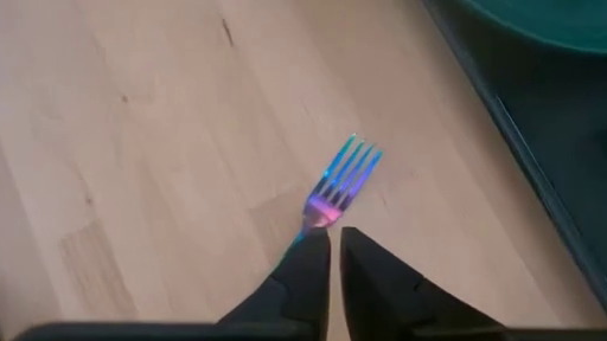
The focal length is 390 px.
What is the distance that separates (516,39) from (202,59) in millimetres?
205

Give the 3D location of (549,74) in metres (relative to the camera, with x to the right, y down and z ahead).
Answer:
(0.154, -0.060, 0.241)

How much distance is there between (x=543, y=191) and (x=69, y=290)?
30.3cm

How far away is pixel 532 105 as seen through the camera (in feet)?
0.784

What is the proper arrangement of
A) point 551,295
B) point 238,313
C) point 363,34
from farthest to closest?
1. point 363,34
2. point 551,295
3. point 238,313

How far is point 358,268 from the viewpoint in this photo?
84mm

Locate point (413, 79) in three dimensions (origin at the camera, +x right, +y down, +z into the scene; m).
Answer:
(0.071, -0.058, 0.249)

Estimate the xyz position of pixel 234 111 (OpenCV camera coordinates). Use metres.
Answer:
(-0.046, -0.039, 0.254)

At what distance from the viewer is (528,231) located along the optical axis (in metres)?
0.228

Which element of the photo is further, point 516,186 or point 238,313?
point 516,186

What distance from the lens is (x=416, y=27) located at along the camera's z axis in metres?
0.255

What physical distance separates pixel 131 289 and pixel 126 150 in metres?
0.091

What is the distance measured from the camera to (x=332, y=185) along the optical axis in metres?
0.240

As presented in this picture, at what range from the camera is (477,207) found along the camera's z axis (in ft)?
0.764

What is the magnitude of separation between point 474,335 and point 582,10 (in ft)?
0.910

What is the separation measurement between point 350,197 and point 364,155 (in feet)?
0.090

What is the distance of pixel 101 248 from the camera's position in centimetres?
24.4

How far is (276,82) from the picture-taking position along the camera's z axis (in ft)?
0.839

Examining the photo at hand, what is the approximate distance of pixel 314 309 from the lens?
62 mm

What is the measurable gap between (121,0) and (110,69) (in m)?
0.052

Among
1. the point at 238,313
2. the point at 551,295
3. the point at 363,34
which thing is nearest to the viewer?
the point at 238,313

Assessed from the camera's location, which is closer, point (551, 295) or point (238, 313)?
point (238, 313)
